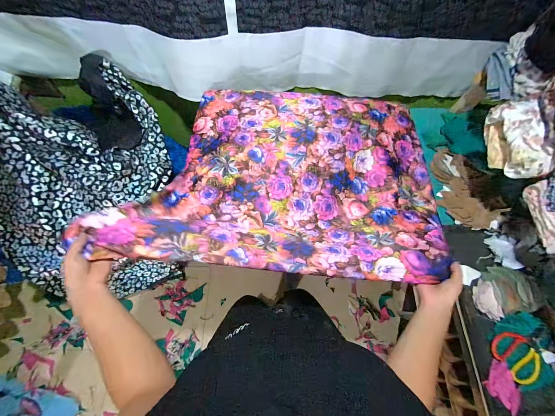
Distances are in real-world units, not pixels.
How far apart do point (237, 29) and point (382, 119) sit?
53.5cm

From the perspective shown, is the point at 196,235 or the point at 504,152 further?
the point at 504,152

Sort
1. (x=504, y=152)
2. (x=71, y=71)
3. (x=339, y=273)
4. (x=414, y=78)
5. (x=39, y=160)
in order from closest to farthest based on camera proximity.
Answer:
(x=339, y=273) < (x=504, y=152) < (x=39, y=160) < (x=414, y=78) < (x=71, y=71)

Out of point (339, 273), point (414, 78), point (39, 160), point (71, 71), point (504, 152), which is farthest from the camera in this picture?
point (71, 71)

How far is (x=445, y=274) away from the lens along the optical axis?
498mm

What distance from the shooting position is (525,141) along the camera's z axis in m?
0.585

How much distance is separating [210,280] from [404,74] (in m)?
1.303

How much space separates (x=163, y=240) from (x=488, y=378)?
3.025ft

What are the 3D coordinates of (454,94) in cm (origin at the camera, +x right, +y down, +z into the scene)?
(75.7, -48.4, 100.9)

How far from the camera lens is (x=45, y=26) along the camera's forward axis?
900mm

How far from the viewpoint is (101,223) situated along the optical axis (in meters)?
0.435

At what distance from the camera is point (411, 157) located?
76.7 centimetres

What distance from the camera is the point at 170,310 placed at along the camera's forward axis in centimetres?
121.9

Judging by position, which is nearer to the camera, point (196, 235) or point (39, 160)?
point (196, 235)

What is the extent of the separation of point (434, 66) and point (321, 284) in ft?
3.591

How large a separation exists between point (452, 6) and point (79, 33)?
1233mm

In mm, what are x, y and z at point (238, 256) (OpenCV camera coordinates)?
(-78, 96, 468)

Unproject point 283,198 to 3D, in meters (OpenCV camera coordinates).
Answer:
(0.017, -0.025, 0.644)

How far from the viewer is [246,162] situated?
0.667 metres

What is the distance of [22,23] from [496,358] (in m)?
1.905

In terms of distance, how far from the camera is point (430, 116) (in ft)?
3.375

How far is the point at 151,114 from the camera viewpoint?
89.2 centimetres

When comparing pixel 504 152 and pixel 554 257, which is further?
pixel 554 257
